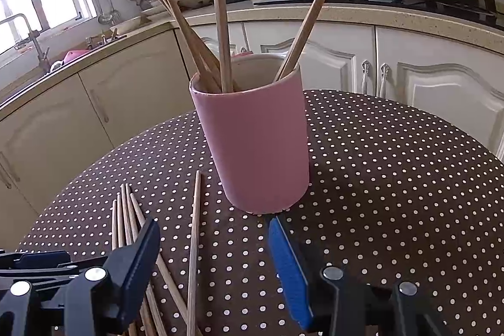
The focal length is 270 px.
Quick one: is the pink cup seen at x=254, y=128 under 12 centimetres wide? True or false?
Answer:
True
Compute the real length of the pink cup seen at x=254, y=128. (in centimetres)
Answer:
13.3 centimetres
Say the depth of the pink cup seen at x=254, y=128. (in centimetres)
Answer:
16.6 centimetres
